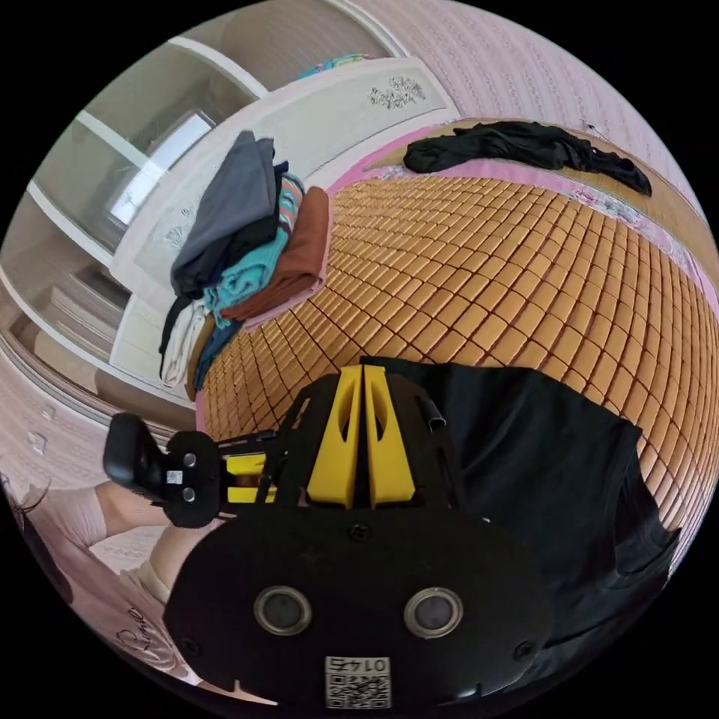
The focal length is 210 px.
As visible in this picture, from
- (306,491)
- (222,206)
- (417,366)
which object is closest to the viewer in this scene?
(306,491)

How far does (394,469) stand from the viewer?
6.4 cm

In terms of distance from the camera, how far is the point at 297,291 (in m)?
0.374

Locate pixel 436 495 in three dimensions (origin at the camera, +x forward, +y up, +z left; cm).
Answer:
(5.6, -4.0, -2.4)

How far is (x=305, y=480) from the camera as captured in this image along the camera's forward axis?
6.1cm

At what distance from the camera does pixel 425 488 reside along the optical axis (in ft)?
0.190

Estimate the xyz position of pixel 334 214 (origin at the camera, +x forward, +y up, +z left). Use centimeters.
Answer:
(52.2, 44.7, 7.7)

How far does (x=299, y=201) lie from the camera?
1.202 ft

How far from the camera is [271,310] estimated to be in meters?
0.408

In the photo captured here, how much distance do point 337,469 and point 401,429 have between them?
29 millimetres

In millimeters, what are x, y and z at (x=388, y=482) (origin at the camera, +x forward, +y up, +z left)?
(60, -37, -9)

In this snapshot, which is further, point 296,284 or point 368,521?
point 296,284

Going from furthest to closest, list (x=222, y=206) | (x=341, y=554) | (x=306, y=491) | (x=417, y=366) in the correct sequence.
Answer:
(x=222, y=206)
(x=417, y=366)
(x=306, y=491)
(x=341, y=554)

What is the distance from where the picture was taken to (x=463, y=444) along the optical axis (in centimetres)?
15.4

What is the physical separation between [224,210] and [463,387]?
46.2 centimetres

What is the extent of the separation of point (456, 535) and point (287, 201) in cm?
50.4

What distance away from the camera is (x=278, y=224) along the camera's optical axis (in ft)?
1.001

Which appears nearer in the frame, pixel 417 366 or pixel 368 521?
pixel 368 521

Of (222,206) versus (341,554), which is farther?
(222,206)

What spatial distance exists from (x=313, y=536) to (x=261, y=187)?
0.457 meters

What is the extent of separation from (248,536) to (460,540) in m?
0.056

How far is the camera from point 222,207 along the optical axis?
0.270 m
